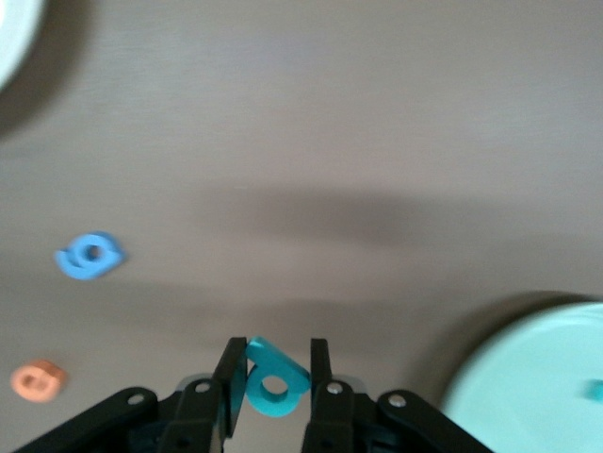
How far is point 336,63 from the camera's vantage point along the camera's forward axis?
0.208 meters

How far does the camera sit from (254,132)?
21.4 centimetres

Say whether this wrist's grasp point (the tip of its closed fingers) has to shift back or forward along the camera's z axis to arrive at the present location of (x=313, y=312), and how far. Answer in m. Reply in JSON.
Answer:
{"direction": "forward", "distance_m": 0.079}

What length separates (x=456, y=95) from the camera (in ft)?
0.711

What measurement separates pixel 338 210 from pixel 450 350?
0.424 ft

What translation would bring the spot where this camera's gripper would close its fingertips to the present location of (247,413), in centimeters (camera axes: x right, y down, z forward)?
(-2.9, 7.2, 9.3)

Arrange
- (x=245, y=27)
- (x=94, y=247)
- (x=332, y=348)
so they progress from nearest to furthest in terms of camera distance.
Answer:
(x=245, y=27)
(x=94, y=247)
(x=332, y=348)

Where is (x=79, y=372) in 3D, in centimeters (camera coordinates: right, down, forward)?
(-14.9, 9.6, 24.0)

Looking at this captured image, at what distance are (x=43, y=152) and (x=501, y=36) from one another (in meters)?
0.274

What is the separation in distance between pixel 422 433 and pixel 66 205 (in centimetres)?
22.1

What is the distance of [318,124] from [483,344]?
19.0 cm

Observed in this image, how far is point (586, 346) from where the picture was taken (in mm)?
255

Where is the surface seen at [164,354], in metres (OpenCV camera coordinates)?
(-0.093, 0.084, 0.242)

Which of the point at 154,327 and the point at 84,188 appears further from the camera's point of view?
the point at 154,327

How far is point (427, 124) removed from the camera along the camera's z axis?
0.720 feet

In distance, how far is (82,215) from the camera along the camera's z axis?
0.218 meters

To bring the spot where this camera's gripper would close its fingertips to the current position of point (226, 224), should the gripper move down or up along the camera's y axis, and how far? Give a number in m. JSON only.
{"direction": "up", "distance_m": 0.062}

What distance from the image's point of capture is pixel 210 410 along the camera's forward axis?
10.7 centimetres

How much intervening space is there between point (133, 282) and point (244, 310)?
0.237 feet

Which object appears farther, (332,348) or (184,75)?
(332,348)

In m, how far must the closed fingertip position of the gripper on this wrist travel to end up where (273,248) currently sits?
0.082

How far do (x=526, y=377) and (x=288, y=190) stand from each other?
215 mm

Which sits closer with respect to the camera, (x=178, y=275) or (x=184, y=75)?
(x=184, y=75)

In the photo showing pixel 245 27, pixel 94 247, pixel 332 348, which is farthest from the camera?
pixel 332 348

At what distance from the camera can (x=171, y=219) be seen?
222 millimetres

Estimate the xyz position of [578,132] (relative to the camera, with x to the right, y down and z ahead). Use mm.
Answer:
(172, -60, 227)

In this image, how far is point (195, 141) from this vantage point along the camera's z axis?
21.3 centimetres
